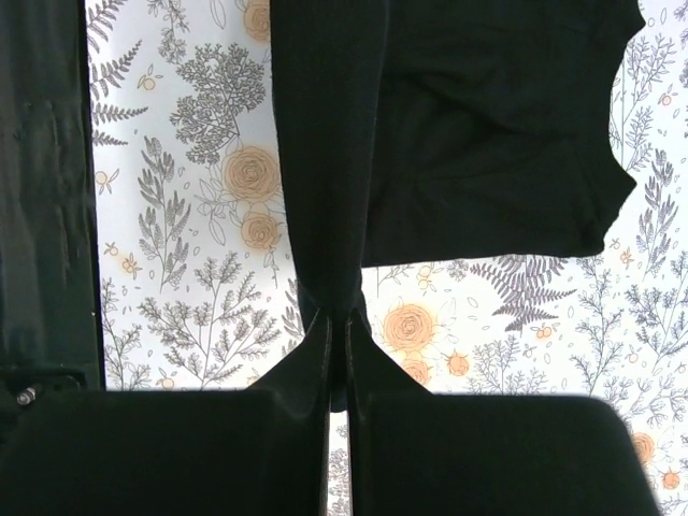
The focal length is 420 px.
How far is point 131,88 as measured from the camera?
28.5 cm

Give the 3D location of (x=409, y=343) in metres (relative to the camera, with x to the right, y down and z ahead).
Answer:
(0.053, 0.066, 0.346)

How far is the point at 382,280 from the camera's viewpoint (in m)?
0.334

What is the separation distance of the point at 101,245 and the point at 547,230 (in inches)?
13.43

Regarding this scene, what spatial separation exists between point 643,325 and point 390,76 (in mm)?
311

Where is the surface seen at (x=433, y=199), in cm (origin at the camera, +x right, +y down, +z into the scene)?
(6.9, -4.9, 32.4)

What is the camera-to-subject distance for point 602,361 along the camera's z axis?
1.234ft

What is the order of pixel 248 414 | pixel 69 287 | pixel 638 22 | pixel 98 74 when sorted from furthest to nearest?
pixel 638 22
pixel 69 287
pixel 98 74
pixel 248 414

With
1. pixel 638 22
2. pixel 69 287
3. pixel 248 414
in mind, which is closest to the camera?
pixel 248 414

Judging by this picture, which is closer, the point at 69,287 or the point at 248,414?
the point at 248,414

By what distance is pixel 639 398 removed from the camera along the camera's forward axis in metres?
0.389

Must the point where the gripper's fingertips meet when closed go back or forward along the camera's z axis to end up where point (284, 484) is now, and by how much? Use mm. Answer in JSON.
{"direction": "back", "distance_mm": 103}

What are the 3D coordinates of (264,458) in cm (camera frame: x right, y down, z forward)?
(-0.7, 1.7, 3.6)

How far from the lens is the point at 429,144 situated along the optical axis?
31.7cm

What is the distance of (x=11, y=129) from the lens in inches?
10.97

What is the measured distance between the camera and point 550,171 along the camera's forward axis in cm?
33.2

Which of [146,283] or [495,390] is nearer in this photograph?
[146,283]

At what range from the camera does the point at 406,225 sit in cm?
32.5

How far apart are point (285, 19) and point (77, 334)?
11.09 inches

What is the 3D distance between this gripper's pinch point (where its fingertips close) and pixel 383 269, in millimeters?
186

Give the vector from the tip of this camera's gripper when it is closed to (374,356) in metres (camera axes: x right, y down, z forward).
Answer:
(0.008, 0.003, -0.050)

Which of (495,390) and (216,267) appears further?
(495,390)

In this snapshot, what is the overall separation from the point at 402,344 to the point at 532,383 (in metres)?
0.127

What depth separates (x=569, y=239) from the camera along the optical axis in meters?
0.345

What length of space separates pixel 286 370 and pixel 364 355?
0.064ft

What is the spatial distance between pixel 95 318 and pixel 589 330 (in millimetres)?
404

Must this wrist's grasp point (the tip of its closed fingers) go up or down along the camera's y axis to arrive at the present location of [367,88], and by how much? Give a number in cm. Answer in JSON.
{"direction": "up", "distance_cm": 7.6}
